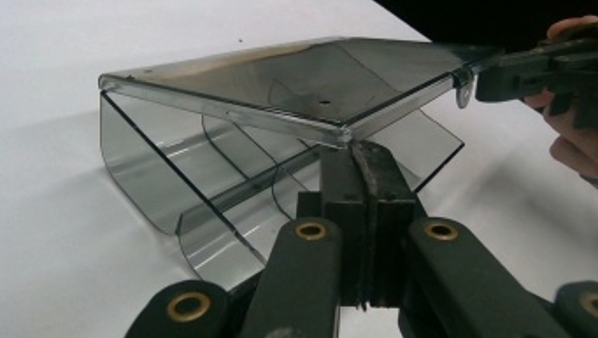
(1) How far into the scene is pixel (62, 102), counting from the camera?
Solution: 8.4 in.
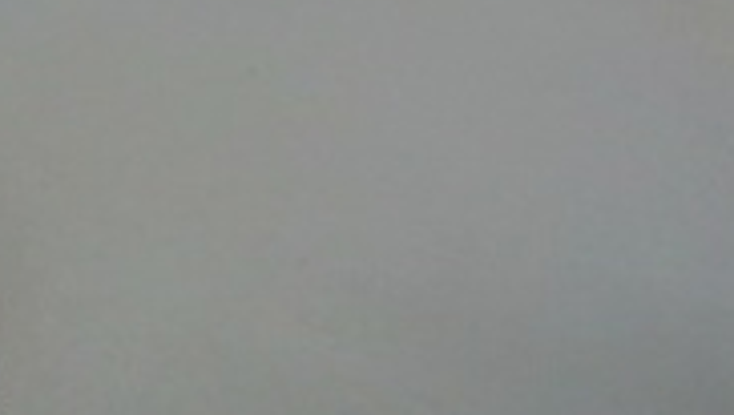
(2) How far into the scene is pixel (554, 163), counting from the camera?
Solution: 7.8 in.
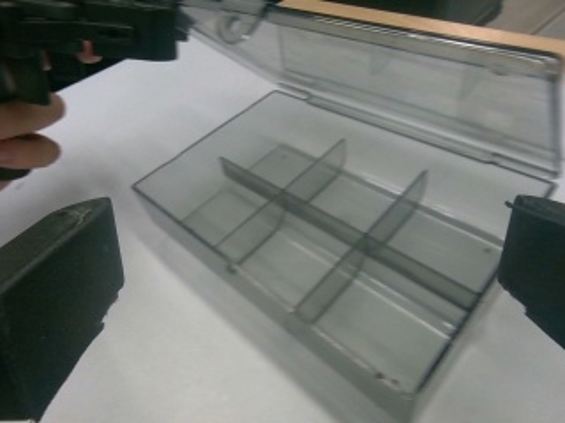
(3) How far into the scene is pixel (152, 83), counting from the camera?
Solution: 16.4 in.
